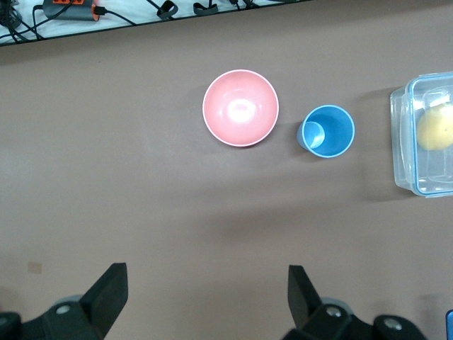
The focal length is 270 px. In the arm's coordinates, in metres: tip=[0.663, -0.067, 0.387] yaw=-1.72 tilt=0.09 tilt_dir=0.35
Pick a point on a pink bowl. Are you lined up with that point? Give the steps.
Pink bowl: pixel (241, 107)
Spot straight below the gripper: (229, 193)
Gap right in the image ≈ 0.024 m
Gap up in the image ≈ 0.168 m
Image right, in the arm's axes = (cos(yaw), sin(yaw)) = (cos(-1.72), sin(-1.72)) = (-0.149, -0.989)
Image up, in the arm's axes = (-sin(yaw), cos(yaw)) = (0.989, -0.149)
Move = gap right × image right + gap up × image up = 0.024 × (-0.149, -0.989) + 0.168 × (0.989, -0.149) = (0.163, -0.049) m
Goal = tip + move = (0.663, -0.067) + (0.163, -0.049) = (0.826, -0.116) m
Length of the move = √(0.163² + (-0.049)²) = 0.170 m
Lined up (within 0.02 m)? 0.170 ≥ 0.02, so no
